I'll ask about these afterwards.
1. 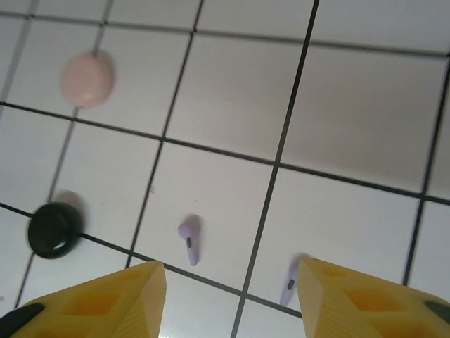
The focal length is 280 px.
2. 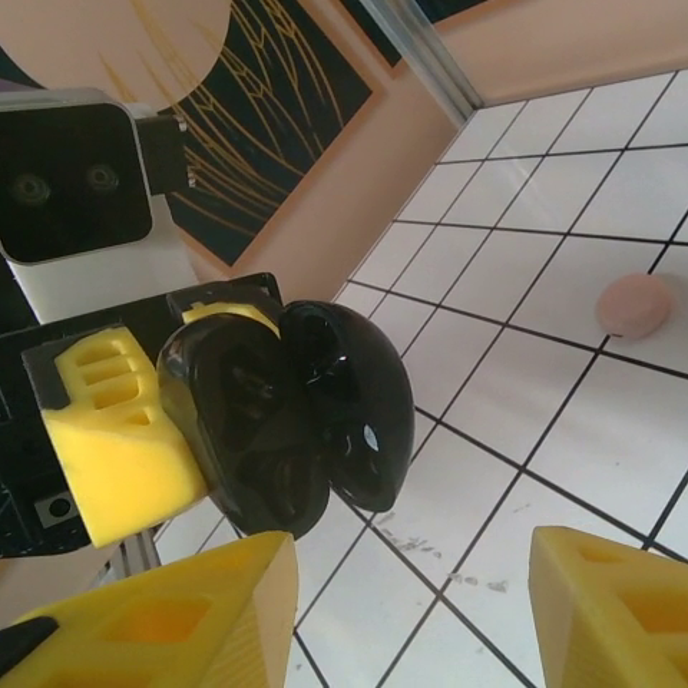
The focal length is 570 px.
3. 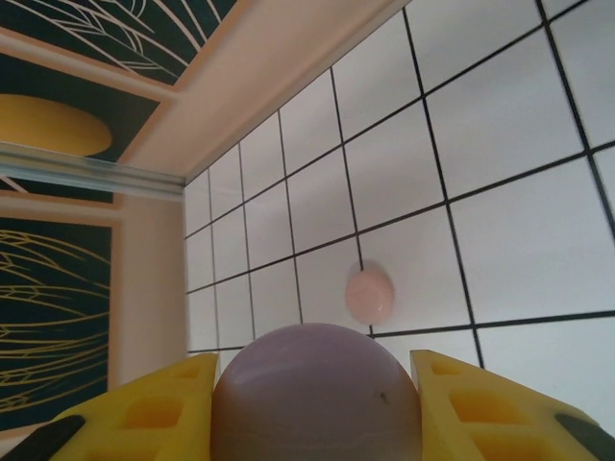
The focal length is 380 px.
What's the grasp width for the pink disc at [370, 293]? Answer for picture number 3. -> About 1.8 inches
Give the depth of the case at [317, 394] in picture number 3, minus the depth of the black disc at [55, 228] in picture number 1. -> -6.4 inches
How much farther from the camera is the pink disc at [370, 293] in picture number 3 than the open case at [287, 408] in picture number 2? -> 9.0 inches
